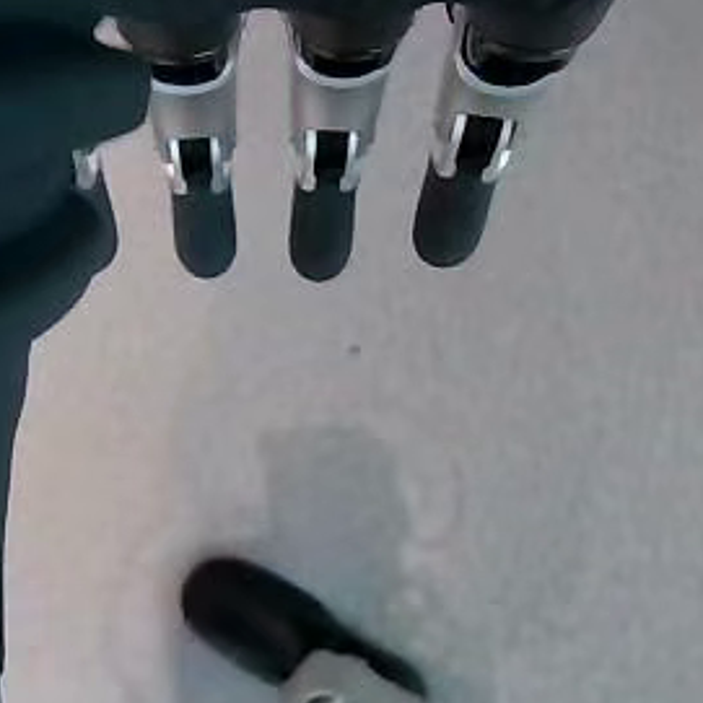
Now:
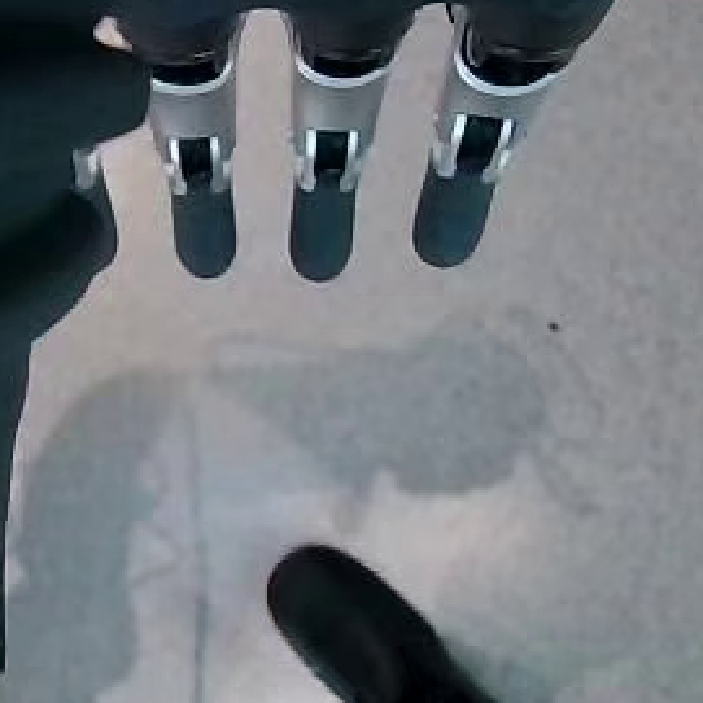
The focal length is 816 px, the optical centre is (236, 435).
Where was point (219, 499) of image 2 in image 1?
[121, 542]
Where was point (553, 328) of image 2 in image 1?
[350, 347]
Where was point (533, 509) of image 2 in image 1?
[368, 488]
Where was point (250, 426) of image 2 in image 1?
[134, 476]
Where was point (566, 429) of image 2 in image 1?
[378, 421]
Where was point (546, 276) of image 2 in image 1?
[335, 310]
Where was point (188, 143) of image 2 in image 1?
on the gripper
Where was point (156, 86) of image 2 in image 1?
on the gripper
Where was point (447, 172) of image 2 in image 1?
on the gripper
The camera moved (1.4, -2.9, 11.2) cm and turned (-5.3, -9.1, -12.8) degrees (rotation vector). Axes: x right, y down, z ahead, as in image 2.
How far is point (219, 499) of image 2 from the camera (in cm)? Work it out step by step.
In image 1: (121, 542)
Lens distortion: small
Without the rotation = (121, 542) rotated by (5.3, 9.1, 12.8) degrees = (239, 452)
Disparity in y = 452 − 499 = -47 px
Pixels from centre = 452 − 435 = 17 px
Depth = (focal length × move down − pixels from centre × move ahead) / disparity = (816 × (-2.9) − 17 × 11.2) / (-47) = (-2366.4 − 190.4) / (-47) = -2556.8 / (-47) = 54.4 cm
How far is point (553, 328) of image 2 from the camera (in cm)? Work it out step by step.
In image 1: (350, 347)
Lens distortion: small
Without the rotation = (350, 347) rotated by (5.3, 9.1, 12.8) degrees = (514, 309)
Disparity in x = 514 − 553 = -39 px
Pixels from centre = 514 − 236 = 278 px
Depth = (focal length × move right − pixels from centre × move ahead) / disparity = (816 × 1.4 − 278 × 11.2) / (-39) = (1142.4 − 3113.6) / (-39) = -1971.2 / (-39) = 50.5 cm
